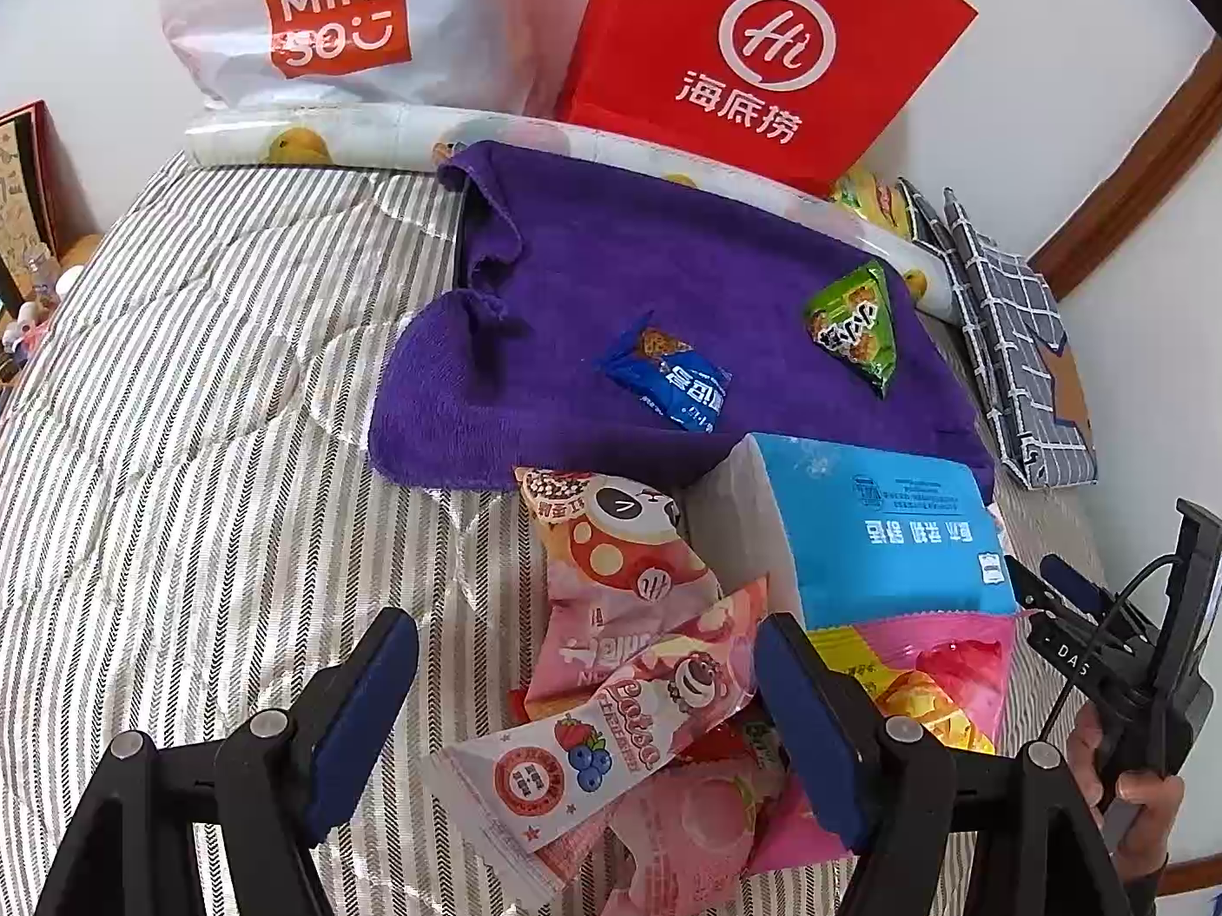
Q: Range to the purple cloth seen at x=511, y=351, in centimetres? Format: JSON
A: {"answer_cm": 24.0}
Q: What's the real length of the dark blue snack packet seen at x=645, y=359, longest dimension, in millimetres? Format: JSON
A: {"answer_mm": 60}
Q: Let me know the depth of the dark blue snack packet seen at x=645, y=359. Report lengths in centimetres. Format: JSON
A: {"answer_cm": 24.3}
